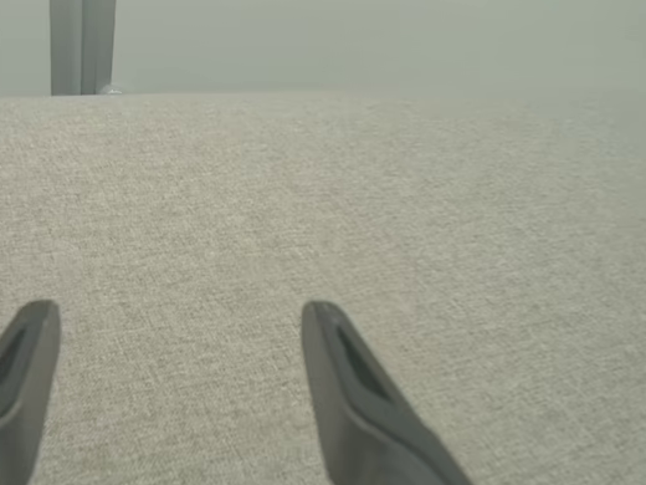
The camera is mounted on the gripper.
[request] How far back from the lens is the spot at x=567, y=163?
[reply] 16 inches
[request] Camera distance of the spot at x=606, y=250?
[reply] 12 inches
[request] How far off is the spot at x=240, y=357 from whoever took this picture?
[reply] 7 inches
